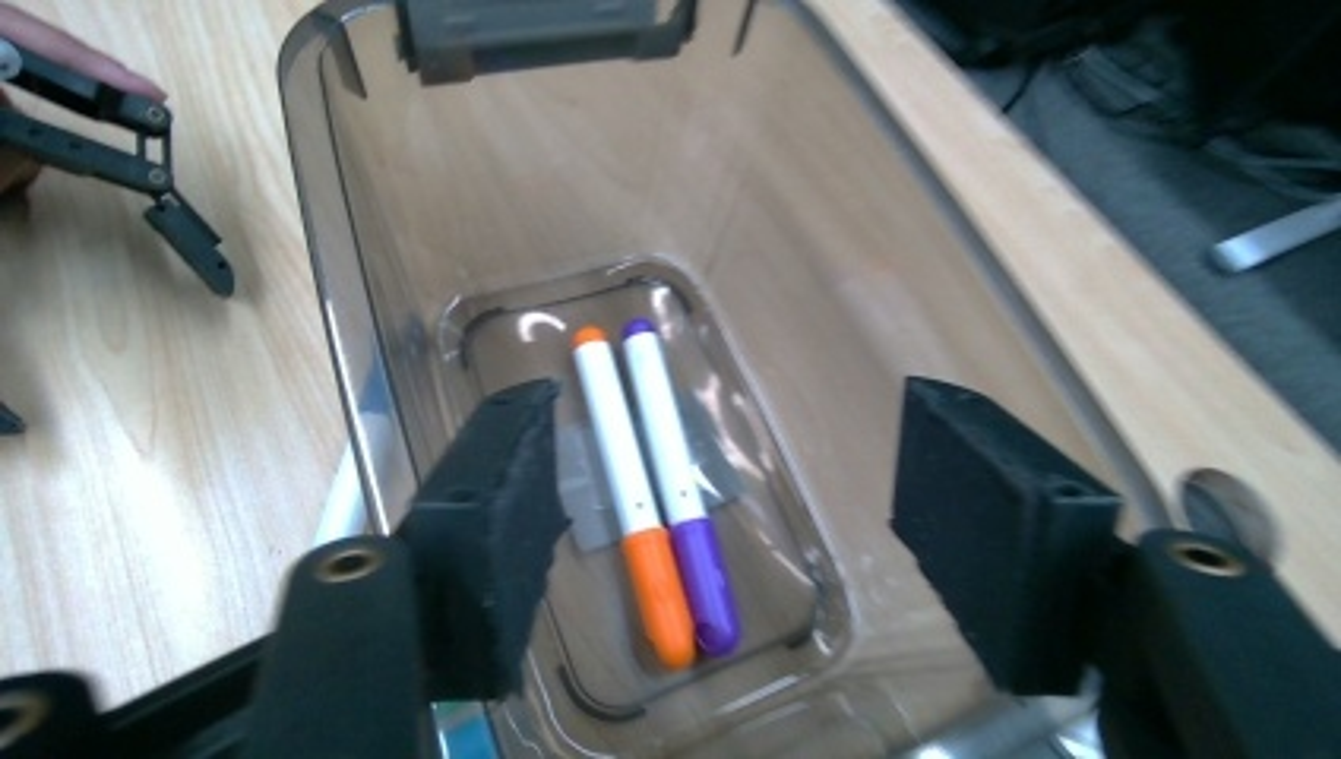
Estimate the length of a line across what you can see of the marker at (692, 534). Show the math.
True span ≈ 13.3 cm
Edges: (637, 320), (724, 653)
Apparent span = √((724 - 637)² + (653 - 320)²) = 344 px
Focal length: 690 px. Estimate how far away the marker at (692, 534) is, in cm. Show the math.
Distance = focal length × true span / apparent span = 690 × 13.3 / 344 = 26.7 cm
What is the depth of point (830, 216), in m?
0.238
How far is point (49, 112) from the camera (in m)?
0.273
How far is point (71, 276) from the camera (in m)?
0.273
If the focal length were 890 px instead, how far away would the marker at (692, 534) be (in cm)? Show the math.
Distance = focal length × true span / apparent span = 890 × 13.3 / 344 = 34.4 cm
